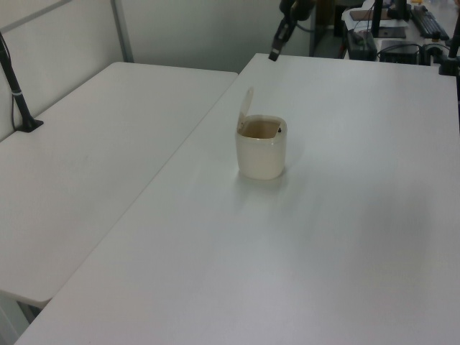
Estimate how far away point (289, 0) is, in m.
0.967
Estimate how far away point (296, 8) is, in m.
0.968
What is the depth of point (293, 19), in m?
0.986
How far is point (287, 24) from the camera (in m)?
0.998
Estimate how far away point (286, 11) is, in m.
0.982
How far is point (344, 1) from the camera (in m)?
0.839
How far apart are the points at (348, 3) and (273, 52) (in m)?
0.267
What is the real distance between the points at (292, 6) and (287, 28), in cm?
4.8
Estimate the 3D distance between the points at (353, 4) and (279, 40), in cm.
20.6
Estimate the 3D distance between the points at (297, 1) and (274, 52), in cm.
13.7
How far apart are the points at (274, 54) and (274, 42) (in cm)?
5.9
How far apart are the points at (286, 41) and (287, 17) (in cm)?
6.9
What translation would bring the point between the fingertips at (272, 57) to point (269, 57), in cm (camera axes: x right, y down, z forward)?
-0.8, 0.0, -0.6
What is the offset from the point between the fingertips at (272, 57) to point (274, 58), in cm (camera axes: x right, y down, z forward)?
0.2, 0.6, -1.4
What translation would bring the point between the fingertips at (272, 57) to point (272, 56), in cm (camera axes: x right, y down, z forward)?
-0.2, 0.1, -1.7
